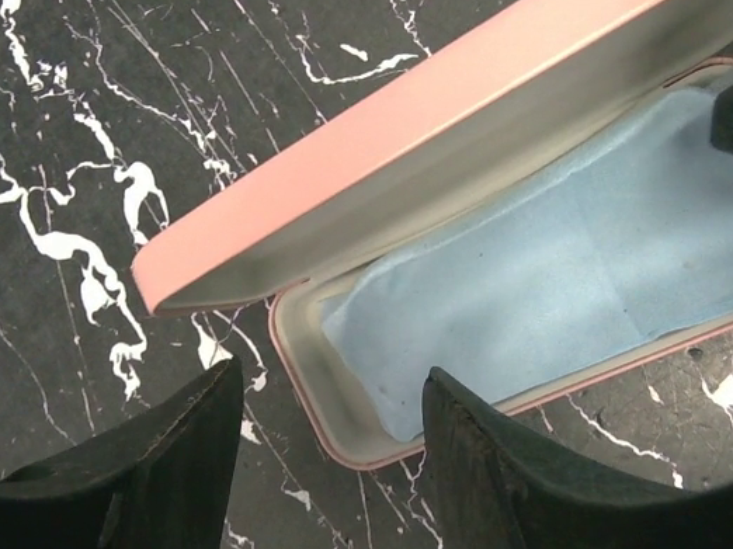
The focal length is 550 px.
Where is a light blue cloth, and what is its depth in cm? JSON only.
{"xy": [649, 232], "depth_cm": 15.7}
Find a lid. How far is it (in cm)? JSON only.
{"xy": [565, 59], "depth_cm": 9.8}
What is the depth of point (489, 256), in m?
0.177
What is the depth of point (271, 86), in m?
0.200
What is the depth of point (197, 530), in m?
0.105
